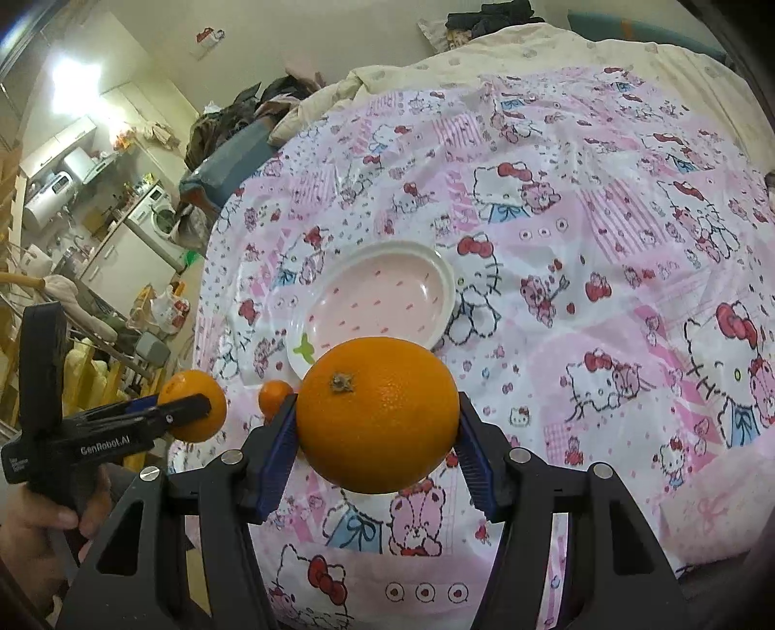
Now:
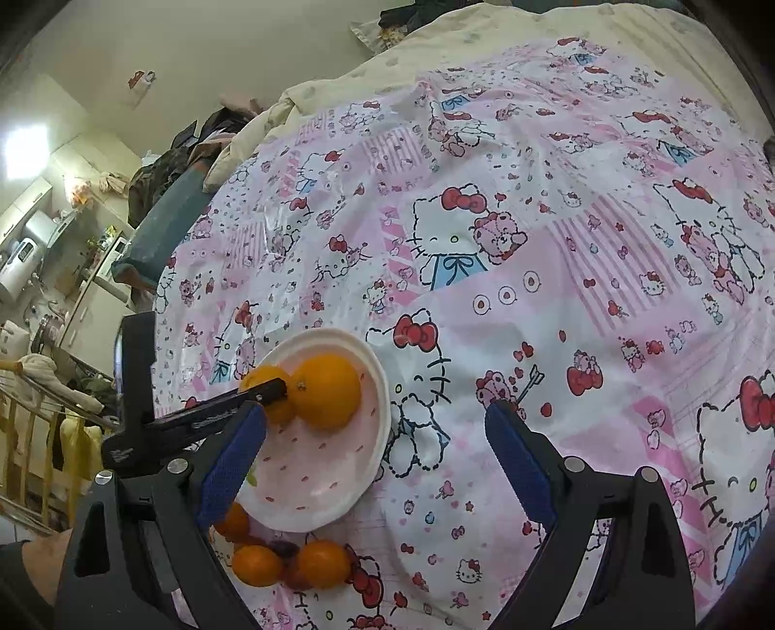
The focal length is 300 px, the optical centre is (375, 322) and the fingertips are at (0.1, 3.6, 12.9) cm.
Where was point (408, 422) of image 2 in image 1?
[468, 304]
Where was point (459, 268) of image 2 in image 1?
[509, 213]
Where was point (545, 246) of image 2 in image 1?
[573, 204]
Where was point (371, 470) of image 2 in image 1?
[433, 340]
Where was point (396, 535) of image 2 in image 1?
[457, 387]
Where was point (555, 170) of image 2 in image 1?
[584, 159]
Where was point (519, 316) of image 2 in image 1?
[552, 244]
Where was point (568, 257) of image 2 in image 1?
[589, 213]
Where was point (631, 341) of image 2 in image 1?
[631, 268]
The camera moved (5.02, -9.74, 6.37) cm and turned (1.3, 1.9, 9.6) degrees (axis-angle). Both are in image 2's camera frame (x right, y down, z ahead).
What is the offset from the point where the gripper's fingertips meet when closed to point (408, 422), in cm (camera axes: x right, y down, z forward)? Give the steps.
In image 1: (468, 304)
Lens distortion: small
With the camera's turn undone = (468, 304) rotated by (-1.3, -1.9, -9.6) degrees = (453, 297)
Disparity in y = 297 - 422 = -125 px
Pixels from centre = 297 - 322 = -25 px
Depth = (focal length * move down - pixels from centre * move ahead) / disparity = (300 * (-9.74) - (-25) * 6.37) / (-125) = (-2922 - (-159.25)) / (-125) = -2762.75 / (-125) = 22.1 cm
Right of the camera: about 2.5 cm
Down from the camera: about 7.7 cm
Offset = (right, down, depth) - fingertips = (2.5, 7.7, 22.1) - (0.1, 3.6, 12.9) = (2.4, 4.1, 9.2) cm
Between the fingers? no
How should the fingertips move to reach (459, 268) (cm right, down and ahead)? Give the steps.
In image 1: (509, 213)
Lens distortion: too large to triangulate
Depth by eye: about 25.3 cm
Right of the camera: about 7.4 cm
Down from the camera: about -4.8 cm
Offset = (right, down, depth) - fingertips = (7.4, -4.8, 25.3) - (0.1, 3.6, 12.9) = (7.3, -8.4, 12.4) cm
Between the fingers? no
